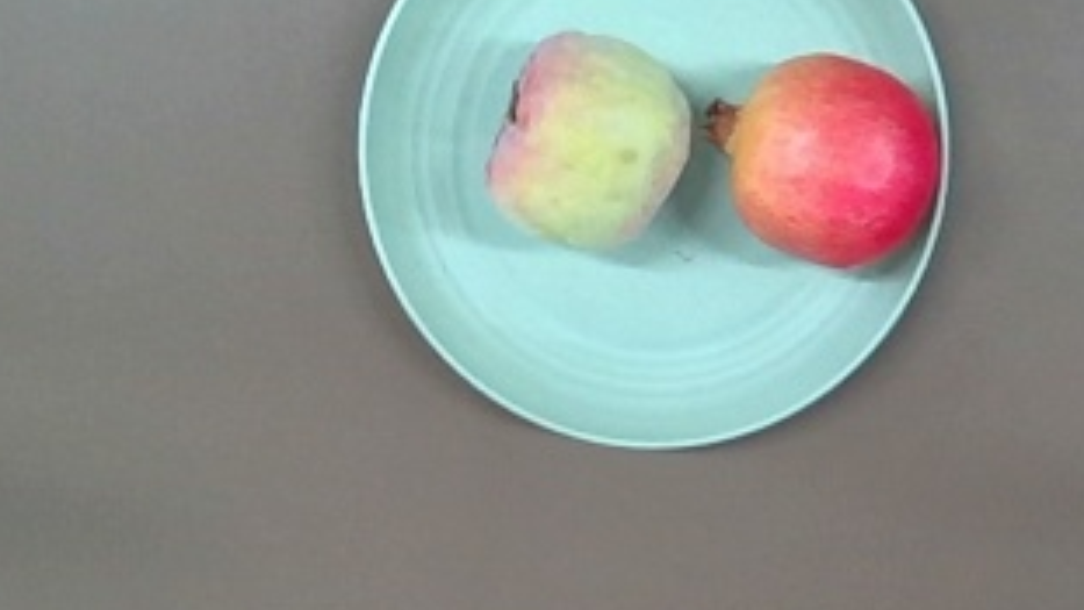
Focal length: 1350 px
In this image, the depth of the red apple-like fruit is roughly 47.9 centimeters.
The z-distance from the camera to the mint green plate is 55.1 centimeters.
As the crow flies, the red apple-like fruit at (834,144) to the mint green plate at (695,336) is 10.7 centimeters.
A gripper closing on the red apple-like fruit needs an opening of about 7.7 centimeters.
